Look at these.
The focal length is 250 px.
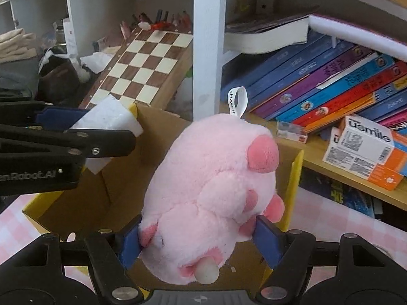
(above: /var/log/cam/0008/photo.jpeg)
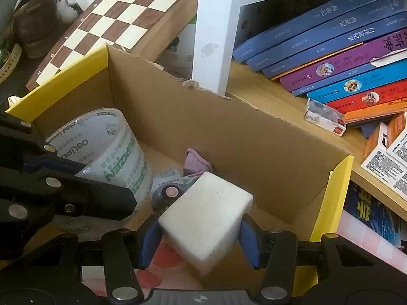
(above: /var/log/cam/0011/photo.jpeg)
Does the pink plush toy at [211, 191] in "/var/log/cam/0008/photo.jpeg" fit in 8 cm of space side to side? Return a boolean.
true
